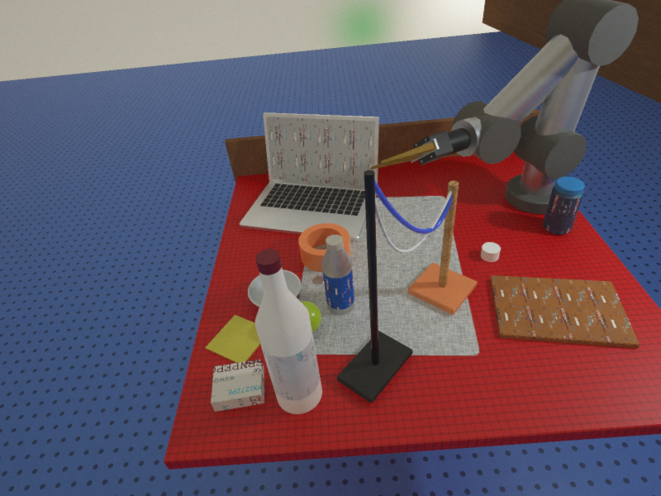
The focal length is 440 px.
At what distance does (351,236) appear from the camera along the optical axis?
1019 mm

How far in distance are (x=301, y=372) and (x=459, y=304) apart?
0.356m

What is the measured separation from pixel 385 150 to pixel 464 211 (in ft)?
1.053

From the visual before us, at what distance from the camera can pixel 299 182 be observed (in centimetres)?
121.5

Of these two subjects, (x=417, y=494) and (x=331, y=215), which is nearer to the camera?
(x=331, y=215)

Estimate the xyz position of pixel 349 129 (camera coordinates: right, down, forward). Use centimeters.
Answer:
(4.9, -29.9, 110.3)

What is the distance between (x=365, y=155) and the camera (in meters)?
1.123

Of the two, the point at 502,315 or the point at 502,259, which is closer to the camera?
the point at 502,315

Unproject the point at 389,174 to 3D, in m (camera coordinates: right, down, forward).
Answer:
(0.167, -0.207, 1.239)

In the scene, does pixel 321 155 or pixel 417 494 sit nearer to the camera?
pixel 321 155

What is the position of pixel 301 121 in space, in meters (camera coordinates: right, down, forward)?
(-0.074, -0.326, 1.132)

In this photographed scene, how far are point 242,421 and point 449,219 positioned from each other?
480 millimetres

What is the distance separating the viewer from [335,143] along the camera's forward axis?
3.712 feet

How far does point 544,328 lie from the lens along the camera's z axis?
0.774 meters

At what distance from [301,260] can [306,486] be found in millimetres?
775

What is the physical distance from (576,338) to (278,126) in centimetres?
83.9

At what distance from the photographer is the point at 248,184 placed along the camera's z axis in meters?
1.263

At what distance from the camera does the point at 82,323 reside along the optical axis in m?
1.930

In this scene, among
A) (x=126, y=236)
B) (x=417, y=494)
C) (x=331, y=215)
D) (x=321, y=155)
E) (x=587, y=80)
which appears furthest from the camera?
(x=126, y=236)

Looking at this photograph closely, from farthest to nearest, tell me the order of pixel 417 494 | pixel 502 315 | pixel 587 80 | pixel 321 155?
pixel 417 494 > pixel 321 155 > pixel 587 80 > pixel 502 315

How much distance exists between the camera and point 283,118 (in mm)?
1142

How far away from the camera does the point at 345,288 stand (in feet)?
2.659

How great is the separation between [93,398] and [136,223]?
3.737 feet
